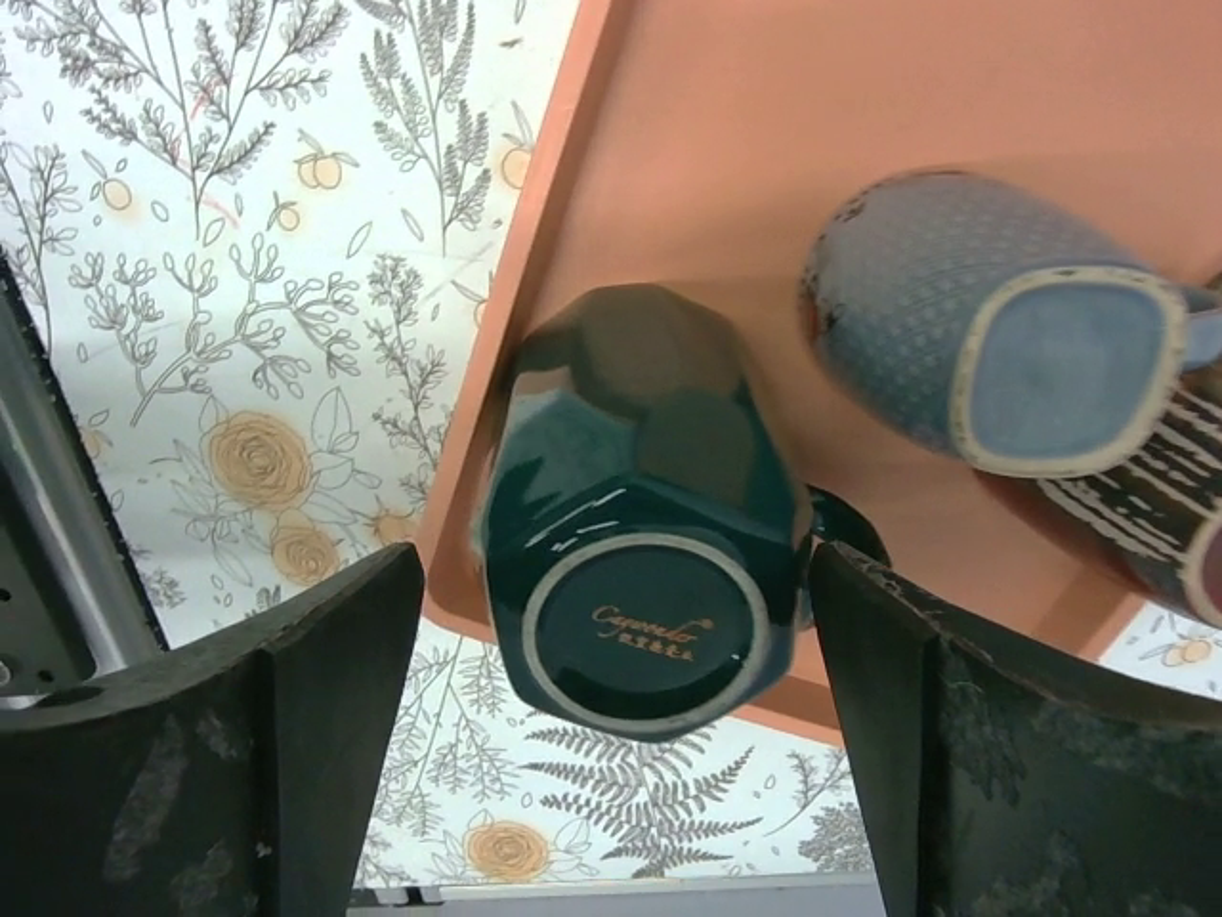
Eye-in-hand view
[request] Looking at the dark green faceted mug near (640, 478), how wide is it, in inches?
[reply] Close to 2.4 inches.
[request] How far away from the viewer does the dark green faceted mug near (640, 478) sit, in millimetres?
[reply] Its depth is about 132 millimetres.
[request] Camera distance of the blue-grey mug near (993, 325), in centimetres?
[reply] Depth: 14.0 centimetres.
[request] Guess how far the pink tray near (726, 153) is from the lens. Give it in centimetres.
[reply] 21.0 centimetres, roughly.
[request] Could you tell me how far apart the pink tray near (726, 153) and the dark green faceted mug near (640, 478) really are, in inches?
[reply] roughly 4.8 inches
